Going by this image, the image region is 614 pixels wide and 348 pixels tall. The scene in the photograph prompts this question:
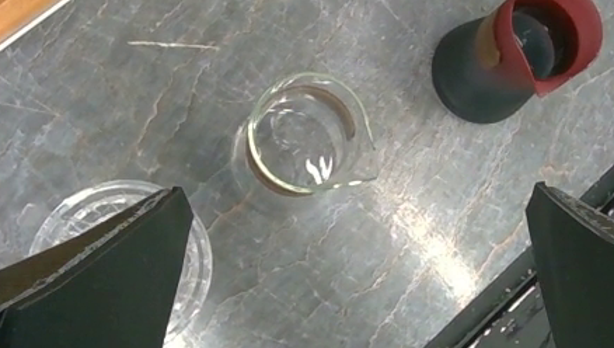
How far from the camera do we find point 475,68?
45.0cm

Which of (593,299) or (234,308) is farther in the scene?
(234,308)

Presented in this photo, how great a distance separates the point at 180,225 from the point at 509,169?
42.4cm

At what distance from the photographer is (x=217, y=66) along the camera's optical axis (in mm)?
489

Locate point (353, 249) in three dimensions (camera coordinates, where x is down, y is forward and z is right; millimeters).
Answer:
(59, 490, 39)

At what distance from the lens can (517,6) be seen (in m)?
0.411

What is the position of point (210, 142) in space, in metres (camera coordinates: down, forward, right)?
(-0.025, 0.482, -0.074)

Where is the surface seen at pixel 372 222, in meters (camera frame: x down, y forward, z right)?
(0.039, 0.495, 0.054)

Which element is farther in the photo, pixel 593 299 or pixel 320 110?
pixel 320 110

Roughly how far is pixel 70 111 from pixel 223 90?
0.114m

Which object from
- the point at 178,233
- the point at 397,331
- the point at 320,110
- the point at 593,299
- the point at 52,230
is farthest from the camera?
the point at 397,331

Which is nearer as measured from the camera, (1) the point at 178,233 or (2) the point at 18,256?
(1) the point at 178,233

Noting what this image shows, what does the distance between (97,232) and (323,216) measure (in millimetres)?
377

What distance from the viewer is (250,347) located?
472 millimetres

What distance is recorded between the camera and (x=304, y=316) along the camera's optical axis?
1.573 ft

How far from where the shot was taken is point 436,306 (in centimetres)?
49.6

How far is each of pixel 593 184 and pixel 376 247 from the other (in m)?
0.211

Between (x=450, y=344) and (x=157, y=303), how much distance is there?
0.407 meters

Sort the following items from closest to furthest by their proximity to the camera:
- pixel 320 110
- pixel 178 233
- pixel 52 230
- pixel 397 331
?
pixel 178 233 < pixel 320 110 < pixel 52 230 < pixel 397 331

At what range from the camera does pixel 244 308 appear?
47.3 centimetres

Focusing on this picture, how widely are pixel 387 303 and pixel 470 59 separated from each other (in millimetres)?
205

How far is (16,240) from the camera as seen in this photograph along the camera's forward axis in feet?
1.496

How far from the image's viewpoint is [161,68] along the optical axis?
0.482 meters
